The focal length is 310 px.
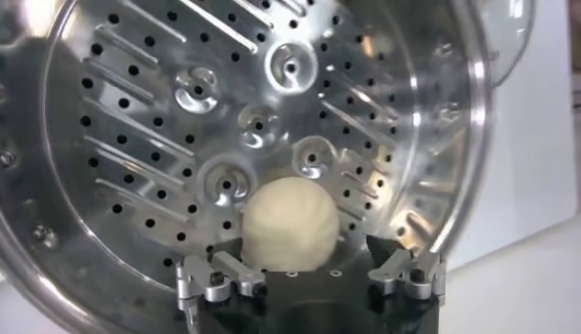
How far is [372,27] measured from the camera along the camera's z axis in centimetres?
25.1

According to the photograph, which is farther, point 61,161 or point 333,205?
point 333,205

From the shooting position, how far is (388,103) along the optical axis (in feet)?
0.87

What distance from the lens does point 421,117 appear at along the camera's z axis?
0.27 metres

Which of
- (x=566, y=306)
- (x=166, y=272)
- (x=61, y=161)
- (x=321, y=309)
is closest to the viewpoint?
(x=321, y=309)

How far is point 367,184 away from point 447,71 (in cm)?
10.8

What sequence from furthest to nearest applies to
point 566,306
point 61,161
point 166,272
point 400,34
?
1. point 566,306
2. point 400,34
3. point 166,272
4. point 61,161

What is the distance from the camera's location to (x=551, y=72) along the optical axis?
1.624 feet

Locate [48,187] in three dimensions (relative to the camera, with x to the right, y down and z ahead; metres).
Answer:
(-0.154, 0.013, 0.194)

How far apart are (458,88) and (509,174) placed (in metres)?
0.36

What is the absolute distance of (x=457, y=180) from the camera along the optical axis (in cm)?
21.9

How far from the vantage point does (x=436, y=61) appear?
0.23 metres

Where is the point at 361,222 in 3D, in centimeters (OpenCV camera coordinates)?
(6.3, 5.0, 27.0)

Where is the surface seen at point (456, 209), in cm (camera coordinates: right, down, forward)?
(11.7, 3.0, 21.1)

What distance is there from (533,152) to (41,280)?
25.12 inches

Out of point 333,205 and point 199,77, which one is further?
point 333,205

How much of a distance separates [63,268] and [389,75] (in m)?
0.27

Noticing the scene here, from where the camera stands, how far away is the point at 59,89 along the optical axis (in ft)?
0.65

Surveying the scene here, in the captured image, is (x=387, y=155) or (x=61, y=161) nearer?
(x=61, y=161)

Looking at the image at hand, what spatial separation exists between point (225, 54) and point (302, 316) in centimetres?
18.2

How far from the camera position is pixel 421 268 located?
0.15 m

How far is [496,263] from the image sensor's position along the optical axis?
47.1 cm

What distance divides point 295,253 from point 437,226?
4.21 inches
